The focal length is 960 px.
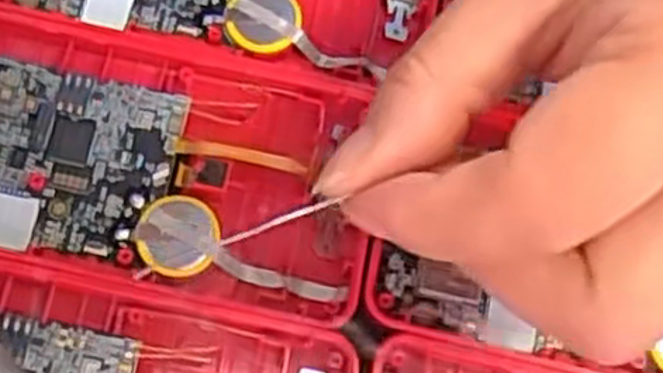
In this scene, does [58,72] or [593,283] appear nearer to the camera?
[593,283]

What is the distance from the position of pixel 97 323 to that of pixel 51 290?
0.52 inches

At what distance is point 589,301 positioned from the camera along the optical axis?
162 millimetres

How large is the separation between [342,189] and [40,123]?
0.310 feet

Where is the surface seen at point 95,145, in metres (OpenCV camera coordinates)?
(-0.059, -0.010, 0.234)

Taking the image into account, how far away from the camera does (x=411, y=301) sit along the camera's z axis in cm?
23.4

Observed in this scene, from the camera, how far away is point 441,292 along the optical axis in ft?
0.773

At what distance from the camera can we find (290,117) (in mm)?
246

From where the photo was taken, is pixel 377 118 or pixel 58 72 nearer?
pixel 377 118

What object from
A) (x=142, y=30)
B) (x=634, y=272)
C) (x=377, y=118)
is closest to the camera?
(x=634, y=272)

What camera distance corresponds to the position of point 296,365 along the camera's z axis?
22.8 cm

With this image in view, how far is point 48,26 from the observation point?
0.796ft

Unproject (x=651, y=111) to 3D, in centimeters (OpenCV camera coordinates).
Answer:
(4.8, -1.1, 15.0)

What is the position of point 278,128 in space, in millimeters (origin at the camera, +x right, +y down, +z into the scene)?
(-14, -15, 246)

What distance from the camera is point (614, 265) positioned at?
6.29 inches

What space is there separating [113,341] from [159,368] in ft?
0.041

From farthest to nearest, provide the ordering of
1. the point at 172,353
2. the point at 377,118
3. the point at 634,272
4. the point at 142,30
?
the point at 142,30 > the point at 172,353 > the point at 377,118 > the point at 634,272

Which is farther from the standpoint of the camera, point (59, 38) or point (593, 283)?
point (59, 38)

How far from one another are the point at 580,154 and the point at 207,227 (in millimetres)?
106

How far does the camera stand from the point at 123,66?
24.2 cm

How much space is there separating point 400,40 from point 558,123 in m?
0.114

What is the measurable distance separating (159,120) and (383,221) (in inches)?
3.45

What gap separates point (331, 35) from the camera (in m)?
0.257
